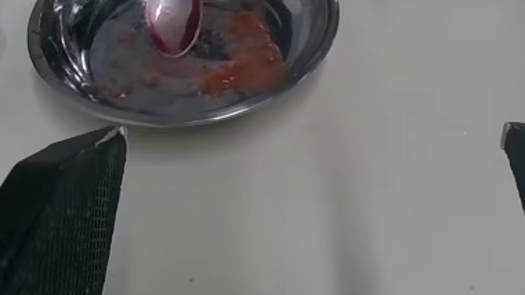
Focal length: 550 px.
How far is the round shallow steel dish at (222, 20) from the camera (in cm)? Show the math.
True span ~ 13.9 cm
Edge pixels: (28, 47), (337, 5)
Span in pixels = sqrt((337 - 28)**2 + (47 - 5)**2) = 312 px
Distance = focal length * true span / span in pixels = 550 * 13.9 / 312 = 24.5 cm
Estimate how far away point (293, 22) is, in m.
0.265
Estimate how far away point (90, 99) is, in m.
0.221
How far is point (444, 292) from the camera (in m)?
0.185
